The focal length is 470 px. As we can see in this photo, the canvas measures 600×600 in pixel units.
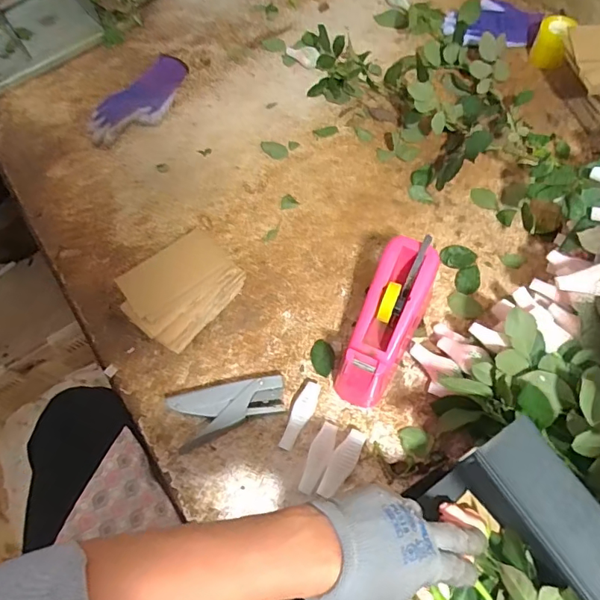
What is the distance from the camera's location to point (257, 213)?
2.449 ft

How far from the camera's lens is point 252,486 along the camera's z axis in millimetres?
577

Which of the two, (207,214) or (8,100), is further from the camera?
(8,100)

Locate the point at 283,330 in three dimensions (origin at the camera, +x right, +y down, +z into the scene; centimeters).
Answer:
(-2.4, 4.3, 66.2)

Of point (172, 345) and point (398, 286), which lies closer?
point (398, 286)

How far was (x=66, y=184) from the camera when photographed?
766 mm

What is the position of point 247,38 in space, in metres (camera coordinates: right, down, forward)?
(-0.104, -0.516, 0.929)

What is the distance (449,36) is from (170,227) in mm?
628

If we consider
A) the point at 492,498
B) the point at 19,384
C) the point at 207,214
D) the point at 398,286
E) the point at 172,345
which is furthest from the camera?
the point at 19,384

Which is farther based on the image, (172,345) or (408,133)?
(408,133)

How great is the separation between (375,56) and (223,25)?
324mm

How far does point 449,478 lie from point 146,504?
13.35 inches

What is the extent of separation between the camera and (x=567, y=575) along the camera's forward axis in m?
0.38

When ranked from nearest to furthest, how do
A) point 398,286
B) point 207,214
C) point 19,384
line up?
point 398,286, point 207,214, point 19,384

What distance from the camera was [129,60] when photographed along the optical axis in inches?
36.23

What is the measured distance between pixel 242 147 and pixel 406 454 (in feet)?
1.81

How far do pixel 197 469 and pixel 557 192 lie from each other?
1.917 ft

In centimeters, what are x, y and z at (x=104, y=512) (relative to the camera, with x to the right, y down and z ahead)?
(-21.3, 23.1, 51.1)

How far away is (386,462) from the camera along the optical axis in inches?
22.82

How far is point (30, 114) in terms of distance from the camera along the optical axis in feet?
2.80

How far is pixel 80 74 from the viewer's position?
901mm

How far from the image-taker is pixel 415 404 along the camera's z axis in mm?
612

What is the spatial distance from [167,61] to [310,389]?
2.209 feet
